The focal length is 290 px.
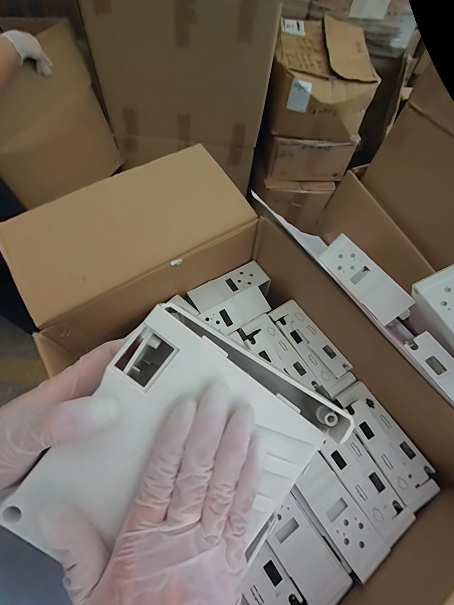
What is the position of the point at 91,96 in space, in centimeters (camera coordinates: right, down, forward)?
(-48.9, -74.4, 106.3)

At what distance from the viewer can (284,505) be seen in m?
0.37

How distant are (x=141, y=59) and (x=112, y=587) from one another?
1.26 m

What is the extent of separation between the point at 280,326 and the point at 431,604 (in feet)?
1.11

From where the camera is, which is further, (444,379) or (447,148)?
(447,148)

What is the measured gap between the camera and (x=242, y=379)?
0.18m

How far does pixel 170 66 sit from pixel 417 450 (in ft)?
4.01

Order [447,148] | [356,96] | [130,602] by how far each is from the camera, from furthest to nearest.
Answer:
[356,96] → [447,148] → [130,602]

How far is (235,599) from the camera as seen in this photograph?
157mm

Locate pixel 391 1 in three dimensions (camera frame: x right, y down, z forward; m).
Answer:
(0.615, -1.124, 1.100)

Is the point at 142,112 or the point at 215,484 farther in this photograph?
the point at 142,112

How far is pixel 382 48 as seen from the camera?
1218 mm

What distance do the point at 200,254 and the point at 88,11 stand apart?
38.23 inches

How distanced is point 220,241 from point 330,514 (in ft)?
1.29

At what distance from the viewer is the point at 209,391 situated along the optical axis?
165 mm

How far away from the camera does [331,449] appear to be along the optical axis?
395 millimetres

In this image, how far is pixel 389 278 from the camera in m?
0.41

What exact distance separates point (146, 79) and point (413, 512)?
1.32 metres

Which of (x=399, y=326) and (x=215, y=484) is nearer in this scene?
(x=215, y=484)

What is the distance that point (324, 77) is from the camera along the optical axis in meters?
1.00

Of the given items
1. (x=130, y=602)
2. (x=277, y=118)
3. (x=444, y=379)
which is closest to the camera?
(x=130, y=602)

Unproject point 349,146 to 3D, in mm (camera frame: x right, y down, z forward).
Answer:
(502, -638, 1204)

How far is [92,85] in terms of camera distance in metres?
1.06
